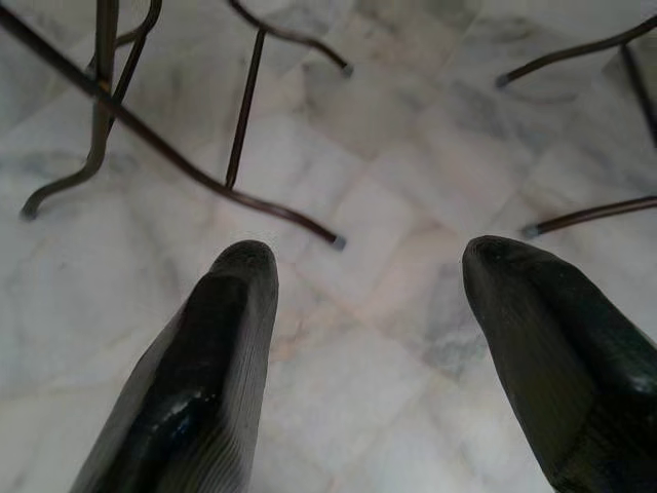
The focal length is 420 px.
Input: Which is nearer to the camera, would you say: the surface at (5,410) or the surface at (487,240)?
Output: The surface at (487,240)
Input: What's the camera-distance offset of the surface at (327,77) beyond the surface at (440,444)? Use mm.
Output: 352 mm
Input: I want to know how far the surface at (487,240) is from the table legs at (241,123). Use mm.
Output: 733 mm
